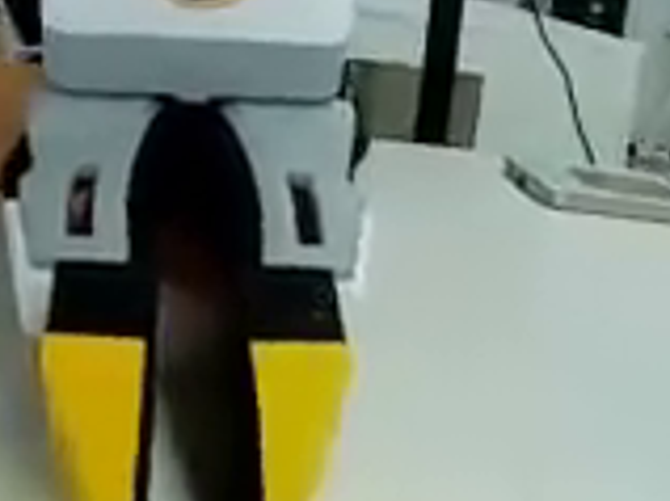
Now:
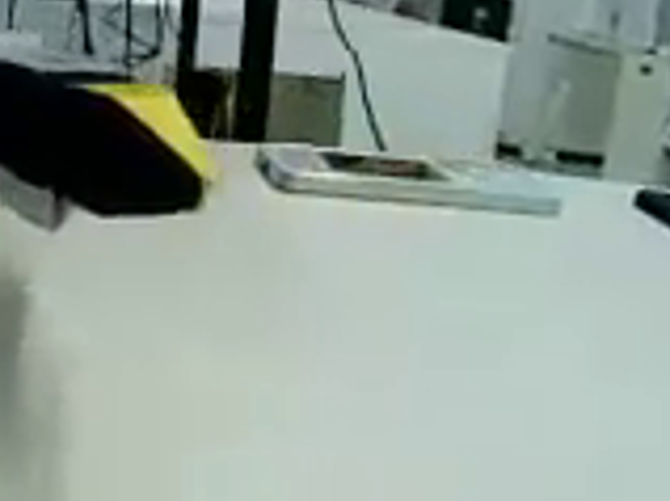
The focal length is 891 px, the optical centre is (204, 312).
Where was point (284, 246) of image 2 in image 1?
[581, 266]
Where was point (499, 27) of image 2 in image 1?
[615, 22]
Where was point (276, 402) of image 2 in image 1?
[662, 428]
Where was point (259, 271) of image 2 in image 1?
[576, 293]
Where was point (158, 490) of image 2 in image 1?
out of view
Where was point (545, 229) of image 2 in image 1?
out of view
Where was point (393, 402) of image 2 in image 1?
out of view
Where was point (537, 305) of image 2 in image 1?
out of view
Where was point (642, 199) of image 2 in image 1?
out of view
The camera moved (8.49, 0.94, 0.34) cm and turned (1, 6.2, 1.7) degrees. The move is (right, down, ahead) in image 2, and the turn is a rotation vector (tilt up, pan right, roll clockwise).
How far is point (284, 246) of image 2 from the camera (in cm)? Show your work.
In image 1: (581, 266)
Lens distortion: too large to triangulate
Estimated depth ≈ 35.5 cm
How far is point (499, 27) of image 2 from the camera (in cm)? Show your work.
In image 1: (615, 22)
Lens distortion: too large to triangulate
Estimated depth ≈ 459.6 cm
